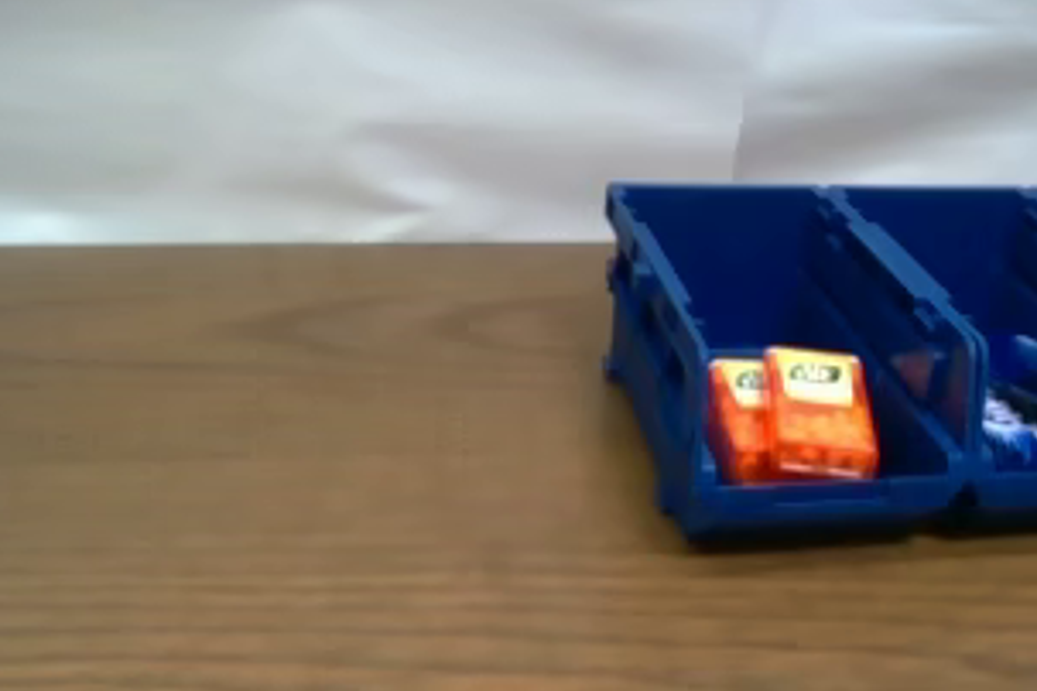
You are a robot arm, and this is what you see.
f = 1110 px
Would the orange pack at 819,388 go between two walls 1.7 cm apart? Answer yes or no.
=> no
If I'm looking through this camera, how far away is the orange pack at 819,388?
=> about 40.3 cm
